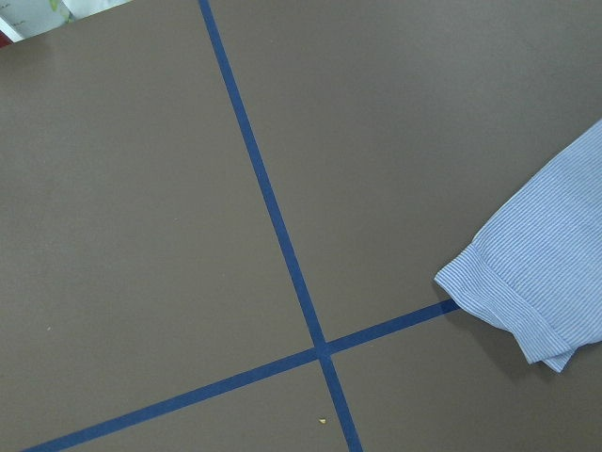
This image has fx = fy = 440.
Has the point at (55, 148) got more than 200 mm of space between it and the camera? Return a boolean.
true

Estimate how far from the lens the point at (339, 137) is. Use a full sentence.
The depth of the point at (339, 137) is 407 mm.

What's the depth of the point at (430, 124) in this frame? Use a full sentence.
The point at (430, 124) lies at roughly 403 mm from the camera.

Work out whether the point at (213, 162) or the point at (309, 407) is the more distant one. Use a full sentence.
Between the point at (213, 162) and the point at (309, 407), the one lying at greater depth is the point at (213, 162).

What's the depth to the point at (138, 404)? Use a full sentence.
The point at (138, 404) lies at roughly 363 mm from the camera.

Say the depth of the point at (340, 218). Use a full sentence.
Measured from the camera, the point at (340, 218) is 387 mm away.

